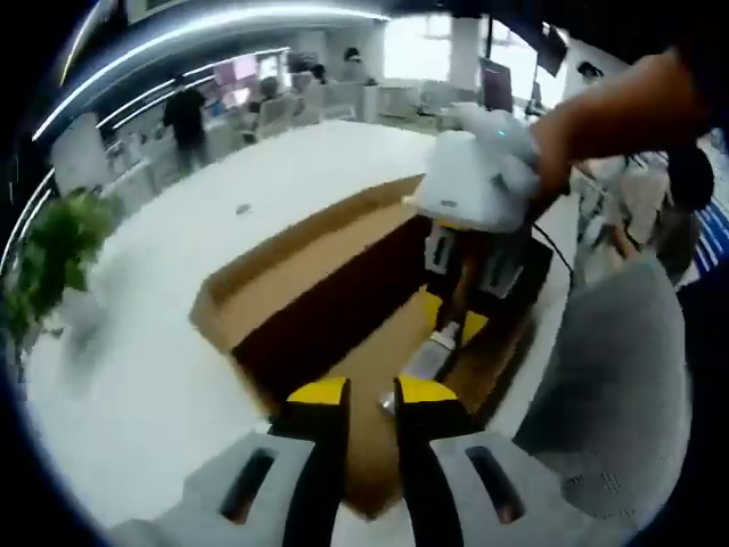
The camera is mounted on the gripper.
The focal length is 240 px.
- Of the tube at [431, 353] and point [297, 144], which one is farther from the camera?
- It would be point [297, 144].
- Of point [292, 290] and point [482, 342], which one is farther from the camera?
- It would be point [292, 290].
- Of point [168, 282] and point [393, 434], which one is farther from the camera?
- It would be point [168, 282].
- Quick check: how far is the tube at [431, 353] from point [393, 434]?
- About 85 millimeters.
- Please report the distance between the lens and point [443, 361].
- 205 millimeters from the camera.
- How far does the camera sit from point [374, 248]?
- 228 millimeters, roughly.
